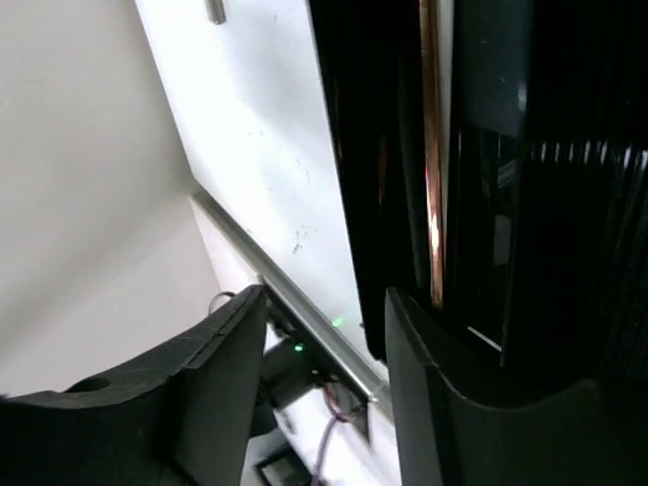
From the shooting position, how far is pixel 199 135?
530mm

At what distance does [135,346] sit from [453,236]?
2.233 feet

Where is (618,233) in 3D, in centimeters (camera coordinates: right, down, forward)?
(9.0, -0.3, 14.4)

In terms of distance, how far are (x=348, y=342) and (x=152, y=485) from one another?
383 millimetres

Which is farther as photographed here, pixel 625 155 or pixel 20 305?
pixel 20 305

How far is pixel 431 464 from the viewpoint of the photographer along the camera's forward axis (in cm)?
7.0

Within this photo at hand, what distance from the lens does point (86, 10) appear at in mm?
493

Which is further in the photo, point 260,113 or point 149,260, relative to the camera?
point 149,260

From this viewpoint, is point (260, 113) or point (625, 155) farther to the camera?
point (260, 113)

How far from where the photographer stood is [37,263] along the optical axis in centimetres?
60.9

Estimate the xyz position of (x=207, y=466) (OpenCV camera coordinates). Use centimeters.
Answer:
(-2.1, 4.0, 8.9)

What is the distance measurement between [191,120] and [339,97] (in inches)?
15.36

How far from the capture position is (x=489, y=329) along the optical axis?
23.6cm

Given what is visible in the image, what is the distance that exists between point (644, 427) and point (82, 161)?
2.073 feet

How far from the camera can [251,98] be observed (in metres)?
0.360

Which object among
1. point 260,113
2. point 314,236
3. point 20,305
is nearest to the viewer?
point 260,113

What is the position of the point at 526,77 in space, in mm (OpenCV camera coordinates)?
(64, -52, 150)

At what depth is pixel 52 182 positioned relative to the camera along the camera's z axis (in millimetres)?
568

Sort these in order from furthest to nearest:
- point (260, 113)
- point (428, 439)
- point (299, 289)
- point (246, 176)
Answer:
point (299, 289) > point (246, 176) > point (260, 113) > point (428, 439)

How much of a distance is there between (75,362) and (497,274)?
0.693 meters

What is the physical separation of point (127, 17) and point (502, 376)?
563 mm

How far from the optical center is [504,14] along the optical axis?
0.148m

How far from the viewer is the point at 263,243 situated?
52.3cm
